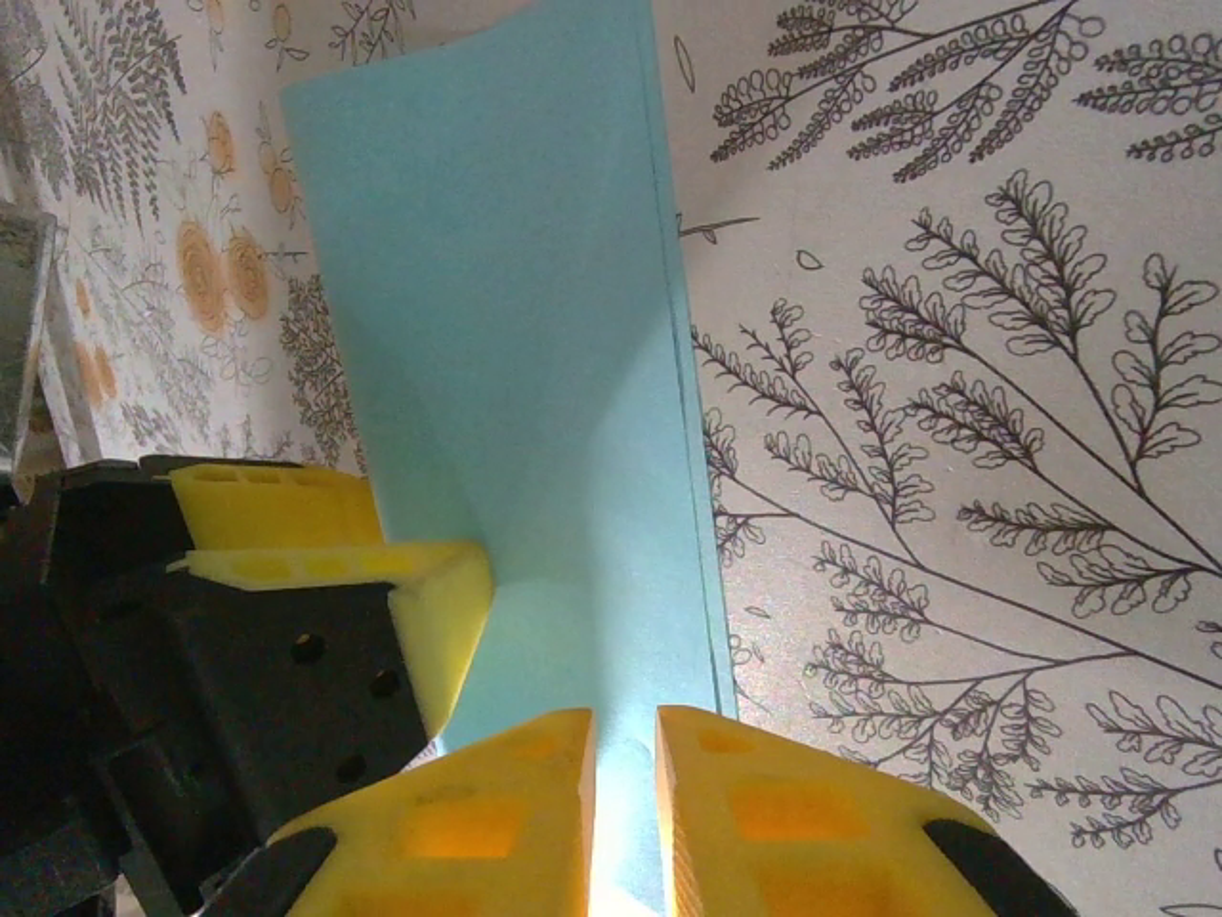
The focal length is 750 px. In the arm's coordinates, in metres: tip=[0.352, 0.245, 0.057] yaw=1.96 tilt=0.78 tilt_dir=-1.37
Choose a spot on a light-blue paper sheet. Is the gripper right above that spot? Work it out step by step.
Light-blue paper sheet: at (485, 176)
Going straight down, the gripper lands at: (808, 611)
Gap right in the picture ≈ -0.069 m
Gap up in the picture ≈ 0.071 m
Picture right, in the arm's axes = (cos(yaw), sin(yaw)) = (cos(1.96), sin(1.96)) = (-0.379, 0.925)
Picture up, in the arm's axes = (-sin(yaw), cos(yaw)) = (-0.925, -0.379)
Move = gap right · picture right + gap up · picture up = -0.069 · (-0.379, 0.925) + 0.071 · (-0.925, -0.379) = (-0.040, -0.091) m
Target = tip + move = (0.352, 0.245) + (-0.040, -0.091) = (0.312, 0.154) m
Length of the move = √((-0.040)² + (-0.091)²) = 0.099 m
Lined up (within 0.02 m)? 0.099 ≥ 0.02, so no
